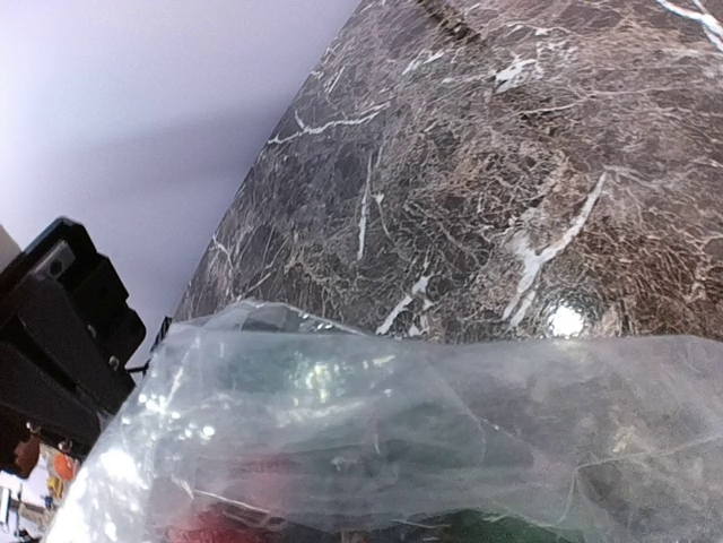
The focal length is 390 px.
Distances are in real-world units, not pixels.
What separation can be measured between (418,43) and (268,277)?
0.784 ft

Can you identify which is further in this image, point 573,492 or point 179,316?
point 179,316

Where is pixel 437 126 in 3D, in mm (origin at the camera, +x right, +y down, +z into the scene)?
(53, -88, 220)

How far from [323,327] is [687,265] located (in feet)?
0.628

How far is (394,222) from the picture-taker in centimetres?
21.8

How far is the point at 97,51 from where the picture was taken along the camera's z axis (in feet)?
1.356

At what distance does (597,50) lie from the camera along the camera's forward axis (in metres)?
0.140

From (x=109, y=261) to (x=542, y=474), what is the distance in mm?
186

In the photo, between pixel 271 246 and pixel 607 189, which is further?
pixel 271 246

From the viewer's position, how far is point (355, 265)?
23.3 centimetres

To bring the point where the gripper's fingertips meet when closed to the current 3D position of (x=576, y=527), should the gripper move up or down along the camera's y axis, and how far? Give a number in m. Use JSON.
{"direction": "down", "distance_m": 0.024}

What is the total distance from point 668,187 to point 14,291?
9.15 inches

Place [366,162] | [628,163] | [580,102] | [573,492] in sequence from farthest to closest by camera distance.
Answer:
[366,162]
[580,102]
[628,163]
[573,492]

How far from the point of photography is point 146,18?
1.387ft

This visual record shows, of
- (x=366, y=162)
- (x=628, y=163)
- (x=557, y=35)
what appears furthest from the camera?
(x=366, y=162)

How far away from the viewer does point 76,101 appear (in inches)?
16.96

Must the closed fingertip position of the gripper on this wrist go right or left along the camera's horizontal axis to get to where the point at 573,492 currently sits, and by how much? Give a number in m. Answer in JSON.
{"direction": "right", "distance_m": 0.067}

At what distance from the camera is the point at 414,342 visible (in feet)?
0.559

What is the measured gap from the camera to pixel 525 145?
16.1 cm

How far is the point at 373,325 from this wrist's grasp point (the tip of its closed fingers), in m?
0.109

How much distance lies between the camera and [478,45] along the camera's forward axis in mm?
217

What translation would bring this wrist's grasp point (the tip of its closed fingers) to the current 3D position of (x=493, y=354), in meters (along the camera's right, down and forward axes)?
(0.053, -0.021, 0.044)

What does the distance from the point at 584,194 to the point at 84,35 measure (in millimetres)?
627

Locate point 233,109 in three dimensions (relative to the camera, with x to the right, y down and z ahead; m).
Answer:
(-0.175, -0.242, 0.524)

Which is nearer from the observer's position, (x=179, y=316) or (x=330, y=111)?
(x=330, y=111)

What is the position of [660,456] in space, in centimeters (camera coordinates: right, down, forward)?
(8.8, 5.2, 7.7)

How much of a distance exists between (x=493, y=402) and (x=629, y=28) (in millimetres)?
183
